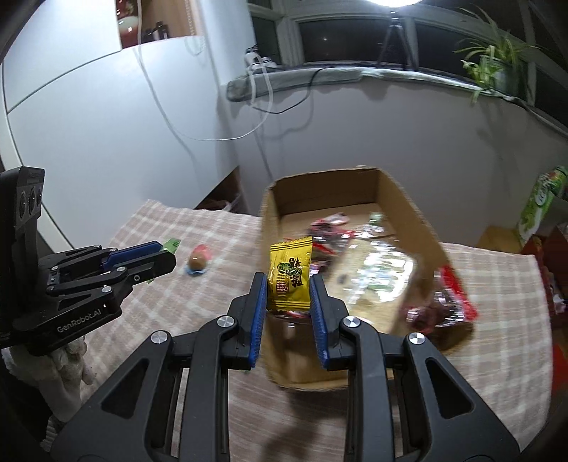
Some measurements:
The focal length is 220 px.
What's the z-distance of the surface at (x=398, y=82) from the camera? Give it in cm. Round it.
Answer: 41cm.
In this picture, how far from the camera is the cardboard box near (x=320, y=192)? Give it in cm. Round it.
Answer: 31cm.
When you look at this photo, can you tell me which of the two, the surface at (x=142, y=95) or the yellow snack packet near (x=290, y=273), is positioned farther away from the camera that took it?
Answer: The surface at (x=142, y=95).
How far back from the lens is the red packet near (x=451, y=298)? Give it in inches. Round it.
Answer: 5in.
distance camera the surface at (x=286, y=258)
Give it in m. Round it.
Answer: 0.13m.
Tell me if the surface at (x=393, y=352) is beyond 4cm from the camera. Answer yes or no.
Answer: Yes.
